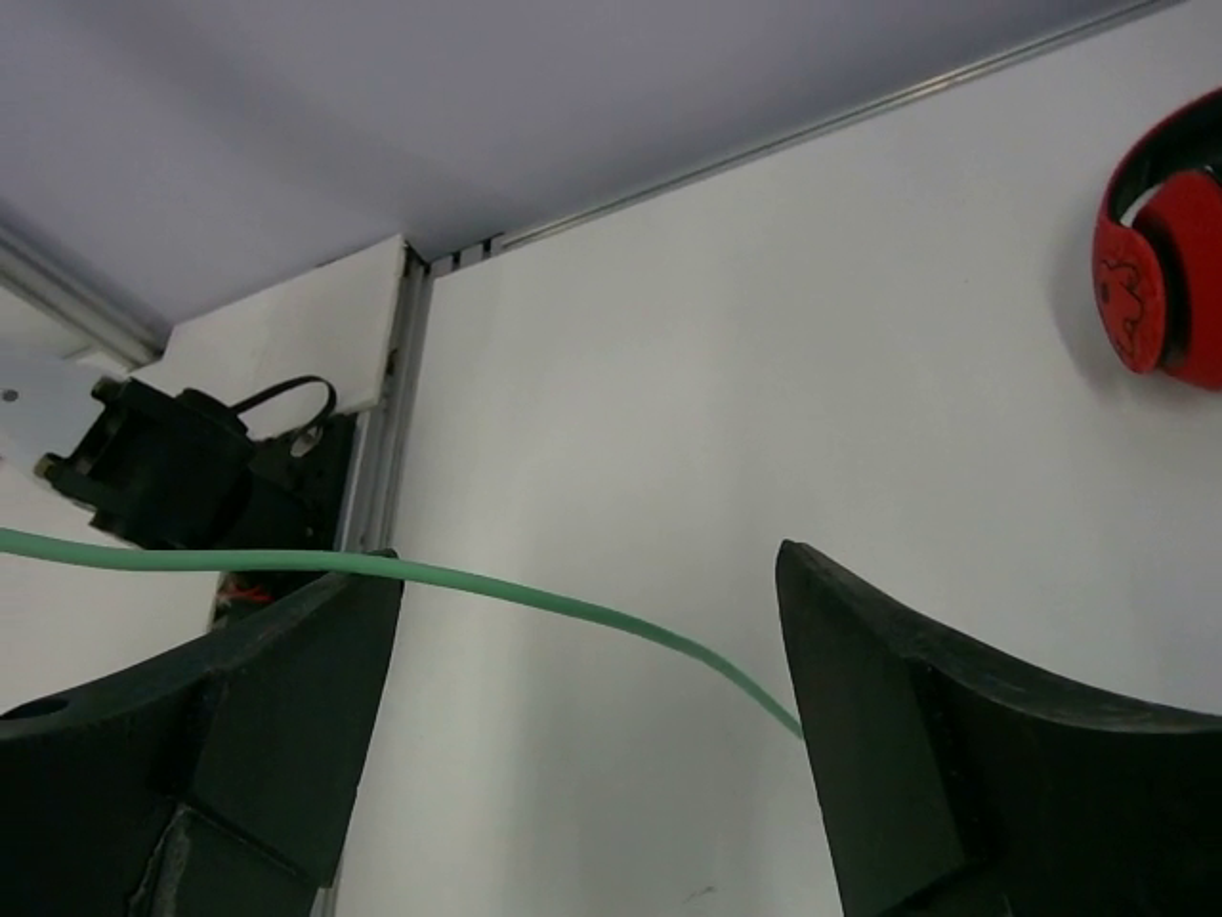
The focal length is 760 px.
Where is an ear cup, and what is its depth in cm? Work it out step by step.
Pixel: (1177, 220)
Endpoints: (1177, 174), (1177, 377)
Apparent size = 377 − 174 = 203 px
Actual size ≈ 7.6 cm
Distance = focal length × actual size / apparent size = 760 × 7.6 / 203 = 28.5 cm
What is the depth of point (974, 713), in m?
0.069
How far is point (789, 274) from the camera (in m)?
0.445
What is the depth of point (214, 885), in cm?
8.0
